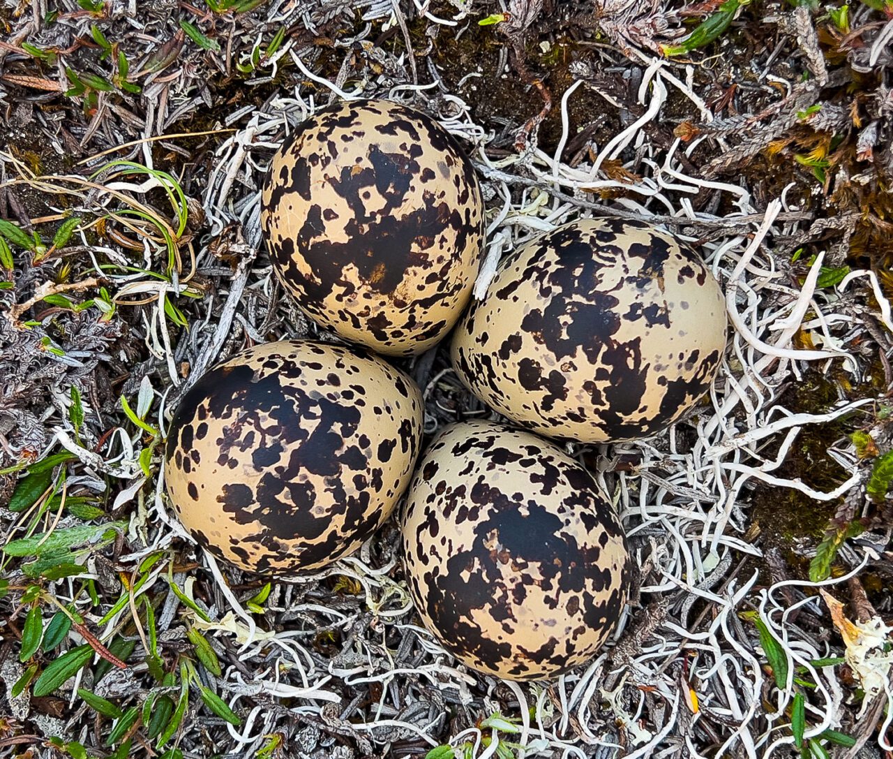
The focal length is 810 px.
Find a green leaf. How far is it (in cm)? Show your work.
Location: (771, 650)
Opposite edges: (753, 612), (786, 686)
Span in pixels = √((786 − 753)² + (686 − 612)²) = 81 px
Actual span ≈ 1.3 cm
Depth = focal length × actual span / span in pixels = 810 × 1.3 / 81 = 13.0 cm
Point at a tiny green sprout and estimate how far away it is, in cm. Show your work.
Location: (831, 550)
Opposite edges: (809, 579), (855, 519)
Span in pixels = √((855 − 809)² + (579 − 519)²) = 76 px
Actual span ≈ 1.2 cm
Depth = focal length × actual span / span in pixels = 810 × 1.2 / 76 = 12.8 cm
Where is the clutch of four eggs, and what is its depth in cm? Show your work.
Location: (509, 346)
Opposite edges: (286, 145), (603, 637)
Span in pixels = √((603 − 286)² + (637 − 145)²) = 585 px
Actual span ≈ 9.0 cm
Depth = focal length × actual span / span in pixels = 810 × 9.0 / 585 = 12.5 cm
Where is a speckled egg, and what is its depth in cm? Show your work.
Location: (594, 332)
Opposite edges: (455, 361), (723, 305)
Span in pixels = √((723 − 455)² + (361 − 305)²) = 274 px
Actual span ≈ 4.2 cm
Depth = focal length × actual span / span in pixels = 810 × 4.2 / 274 = 12.4 cm
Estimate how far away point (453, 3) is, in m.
0.136
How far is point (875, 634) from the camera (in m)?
0.133
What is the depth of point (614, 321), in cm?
12.1
